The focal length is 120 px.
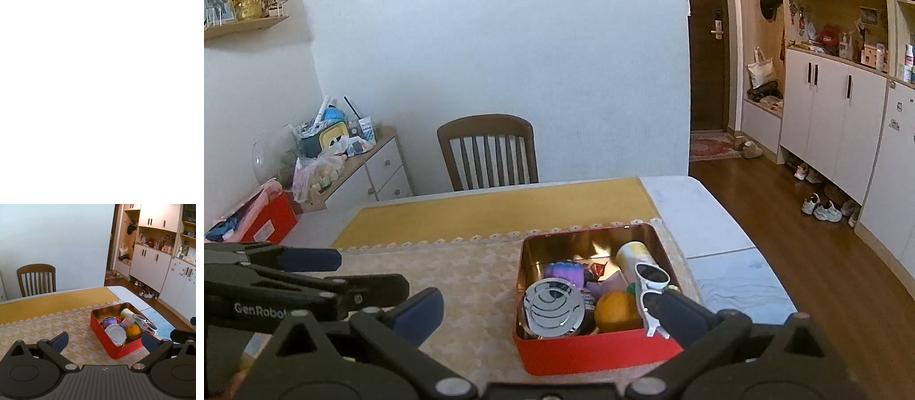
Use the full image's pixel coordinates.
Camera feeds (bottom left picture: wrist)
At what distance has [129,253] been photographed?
2854 millimetres

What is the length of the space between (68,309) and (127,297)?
0.333m

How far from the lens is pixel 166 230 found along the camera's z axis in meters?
1.582

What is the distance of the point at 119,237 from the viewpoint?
269.5 cm

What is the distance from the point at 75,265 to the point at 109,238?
0.521m

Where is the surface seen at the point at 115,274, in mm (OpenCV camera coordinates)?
(457, -707, 2896)

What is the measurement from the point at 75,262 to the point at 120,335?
1090 millimetres

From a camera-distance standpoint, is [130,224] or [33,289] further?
[130,224]

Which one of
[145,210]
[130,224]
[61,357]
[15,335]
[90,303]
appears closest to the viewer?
[61,357]

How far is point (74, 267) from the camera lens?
1.257 m

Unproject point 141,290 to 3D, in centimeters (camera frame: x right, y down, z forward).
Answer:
(89.0, -23.9, 222.8)

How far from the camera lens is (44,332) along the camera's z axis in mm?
375

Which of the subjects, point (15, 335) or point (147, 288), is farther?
point (147, 288)

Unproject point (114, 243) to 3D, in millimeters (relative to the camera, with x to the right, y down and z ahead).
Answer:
(439, -1589, 2820)

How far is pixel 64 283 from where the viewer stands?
1307 millimetres

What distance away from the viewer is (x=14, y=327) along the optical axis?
36.2 cm

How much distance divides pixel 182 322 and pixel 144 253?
5.161 feet

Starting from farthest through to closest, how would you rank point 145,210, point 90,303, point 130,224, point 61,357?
point 130,224
point 145,210
point 90,303
point 61,357

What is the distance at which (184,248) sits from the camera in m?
1.517

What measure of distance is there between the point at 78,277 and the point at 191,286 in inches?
68.27

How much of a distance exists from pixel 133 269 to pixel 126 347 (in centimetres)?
254.8

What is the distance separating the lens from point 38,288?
1124 mm

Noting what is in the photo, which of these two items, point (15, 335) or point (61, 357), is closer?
point (61, 357)
